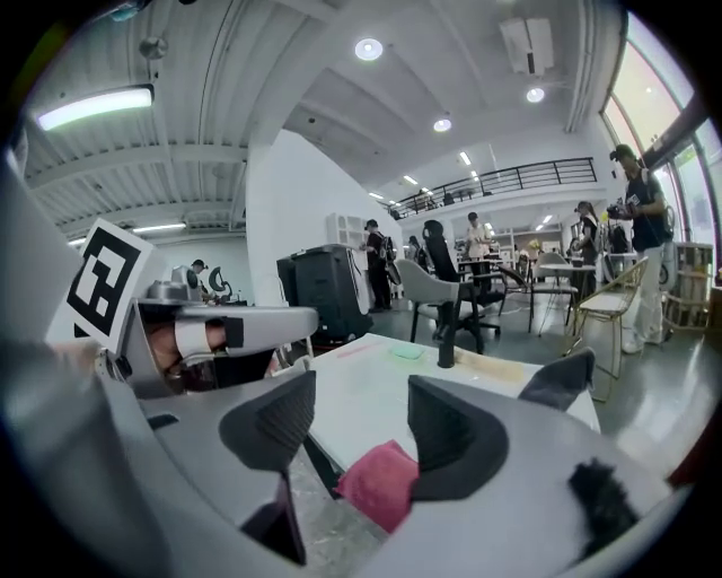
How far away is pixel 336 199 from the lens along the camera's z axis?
3116 mm

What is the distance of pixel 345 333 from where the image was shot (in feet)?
5.17

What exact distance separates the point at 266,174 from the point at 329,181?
1.83 meters

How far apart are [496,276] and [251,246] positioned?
7.161ft

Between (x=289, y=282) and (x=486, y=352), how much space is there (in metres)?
2.10

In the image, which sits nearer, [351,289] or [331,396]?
[331,396]

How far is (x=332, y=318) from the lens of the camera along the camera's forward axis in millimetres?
1567

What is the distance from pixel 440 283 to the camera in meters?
0.87

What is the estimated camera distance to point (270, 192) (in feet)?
4.95

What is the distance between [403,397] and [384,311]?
2.65 metres

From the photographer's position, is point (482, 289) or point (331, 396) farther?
point (482, 289)

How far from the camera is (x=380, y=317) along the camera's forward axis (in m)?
2.55

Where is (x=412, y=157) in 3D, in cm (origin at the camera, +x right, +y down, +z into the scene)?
(181.7, -511.8, 536.9)

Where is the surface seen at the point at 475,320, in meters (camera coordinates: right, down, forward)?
(0.664, 0.172, 0.906)

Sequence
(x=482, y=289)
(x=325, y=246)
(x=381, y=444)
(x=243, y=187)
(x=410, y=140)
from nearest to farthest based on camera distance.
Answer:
(x=381, y=444)
(x=482, y=289)
(x=325, y=246)
(x=243, y=187)
(x=410, y=140)

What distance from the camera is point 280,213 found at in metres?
2.24

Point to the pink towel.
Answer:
[378, 483]

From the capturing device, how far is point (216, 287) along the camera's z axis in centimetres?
97.6
